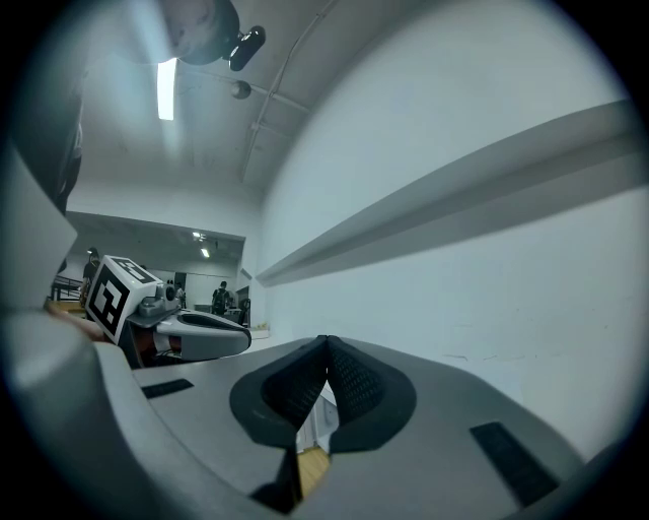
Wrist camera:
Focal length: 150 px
From the lens, the spot at (463, 290) is about 349 mm away.
Depth-wise, of the spot at (235, 138) and the spot at (211, 171), the nearer is the spot at (235, 138).
From where the picture was taken, the spot at (419, 282) is about 472 mm away.
From the viewpoint of this photo, the spot at (435, 225) is 446 mm away.
Depth-wise, of the spot at (426, 356) and the spot at (433, 135), the nearer is the spot at (433, 135).
The spot at (235, 138) lies at a distance from the spot at (435, 225) of about 2632 mm.
